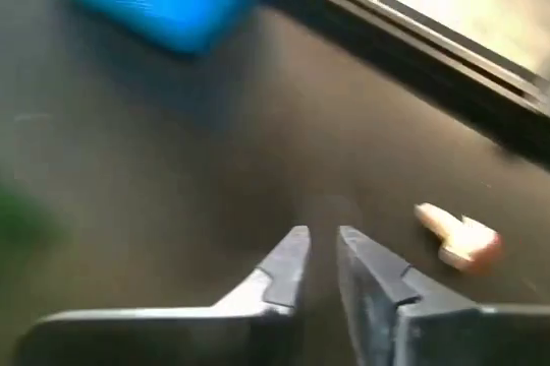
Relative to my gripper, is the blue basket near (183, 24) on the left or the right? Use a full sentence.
To bring the tool in line with the blue basket, nudge it left.
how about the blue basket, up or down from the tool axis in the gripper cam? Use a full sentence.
In the gripper's camera frame, the direction toward the blue basket is up.
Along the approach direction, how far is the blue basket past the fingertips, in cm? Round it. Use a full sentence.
The forward distance from the fingertips along the approach axis to the blue basket is 12 centimeters.
